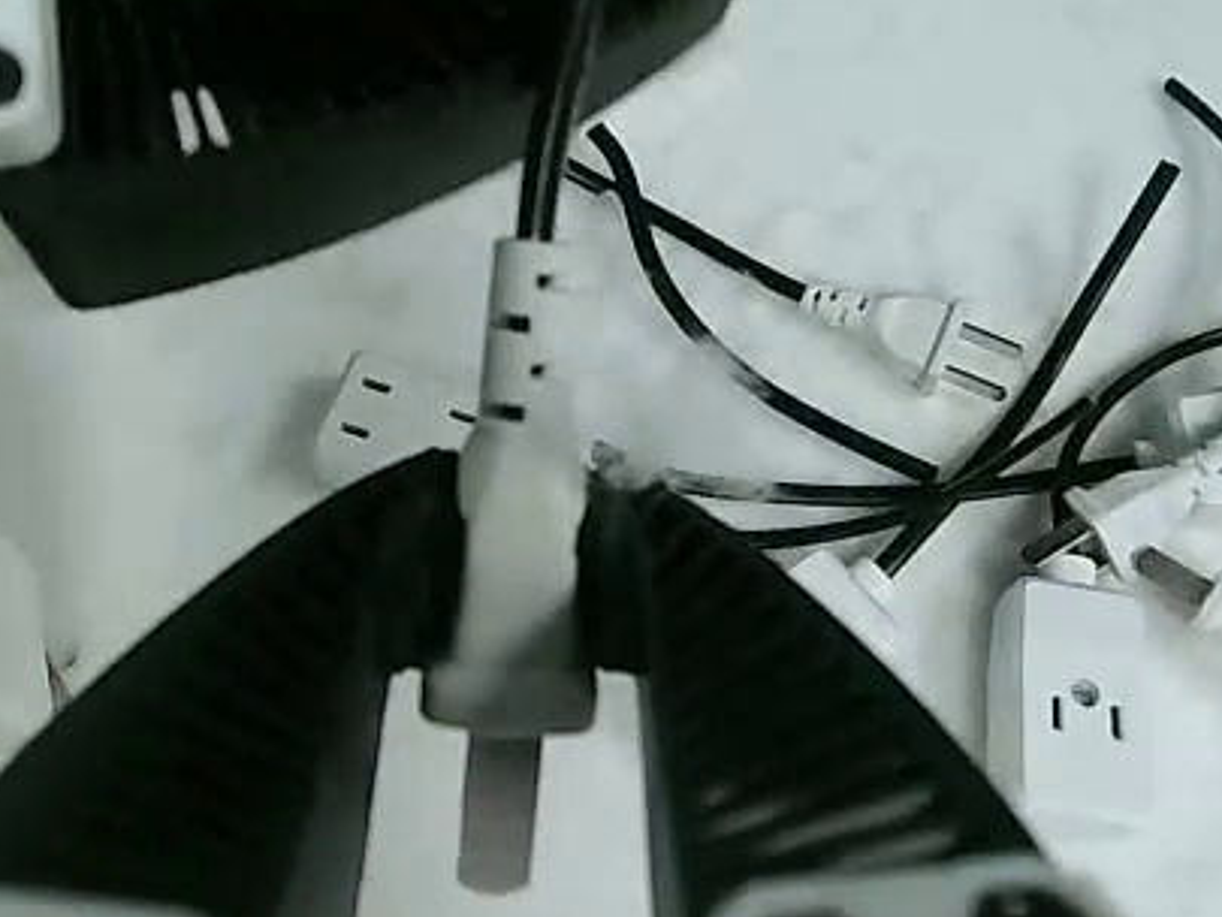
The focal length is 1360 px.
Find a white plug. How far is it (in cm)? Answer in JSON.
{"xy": [1069, 719], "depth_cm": 27.4}
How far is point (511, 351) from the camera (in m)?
0.13
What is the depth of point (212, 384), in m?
0.32
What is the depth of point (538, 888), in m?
0.27
